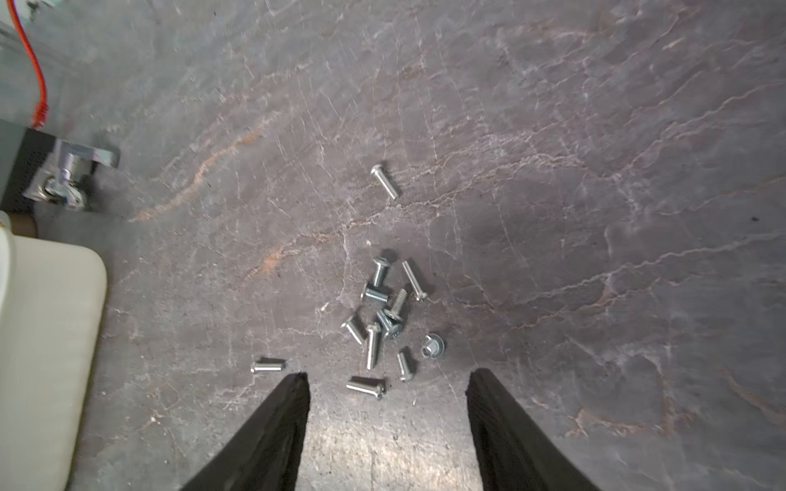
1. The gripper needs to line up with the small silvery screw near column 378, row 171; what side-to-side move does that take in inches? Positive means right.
-0.3
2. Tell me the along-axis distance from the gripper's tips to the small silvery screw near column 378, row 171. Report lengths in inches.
4.2
